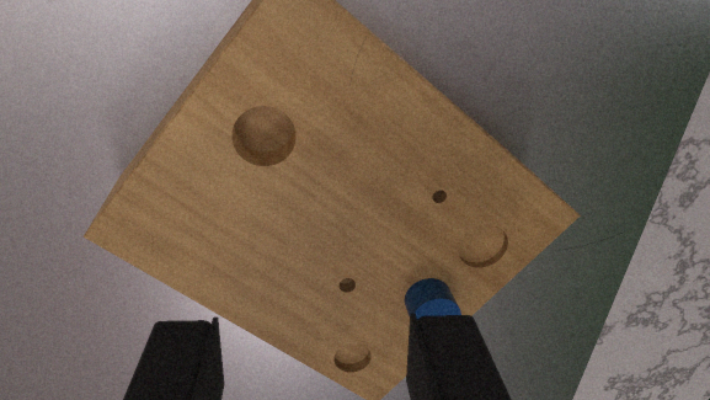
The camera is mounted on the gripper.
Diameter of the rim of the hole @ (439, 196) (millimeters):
5
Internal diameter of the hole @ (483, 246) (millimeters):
19
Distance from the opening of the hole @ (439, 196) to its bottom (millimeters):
8
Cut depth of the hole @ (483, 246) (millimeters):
3
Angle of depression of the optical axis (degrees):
62
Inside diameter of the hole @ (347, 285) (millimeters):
6
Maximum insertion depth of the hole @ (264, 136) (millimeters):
13
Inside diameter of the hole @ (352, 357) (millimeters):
15
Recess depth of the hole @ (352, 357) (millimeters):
5
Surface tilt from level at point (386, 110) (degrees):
0
